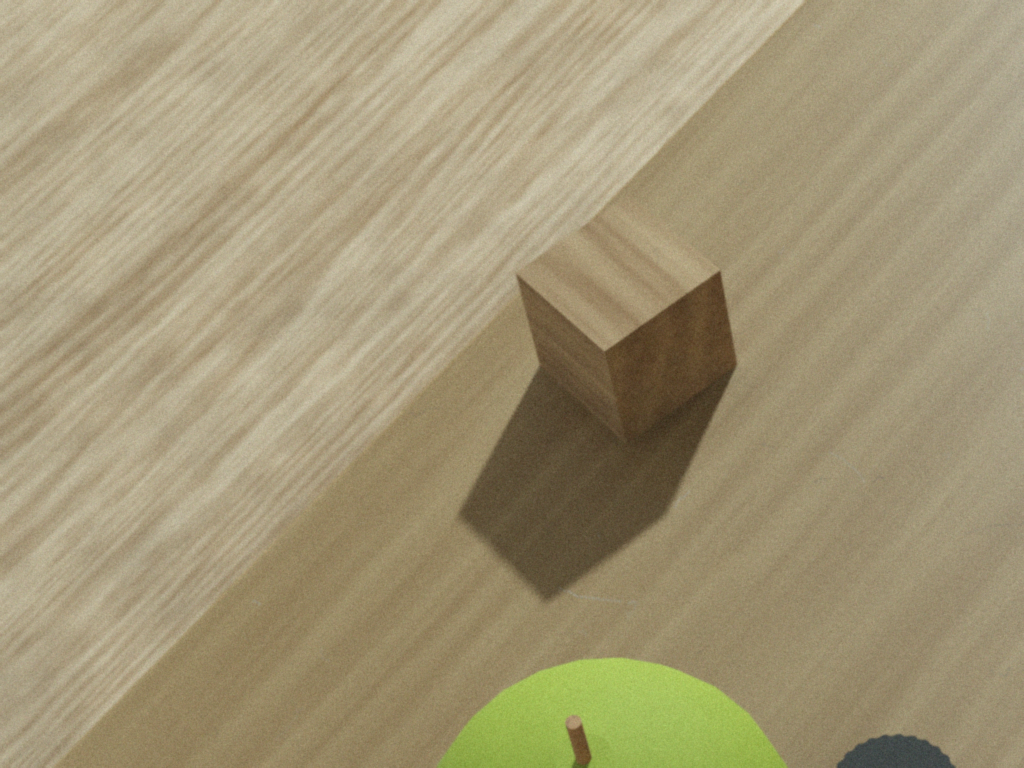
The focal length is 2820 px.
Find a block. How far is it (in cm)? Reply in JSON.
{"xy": [628, 318], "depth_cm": 52.5}
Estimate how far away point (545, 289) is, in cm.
53.3
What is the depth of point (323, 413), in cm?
162.9
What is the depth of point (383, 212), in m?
1.72
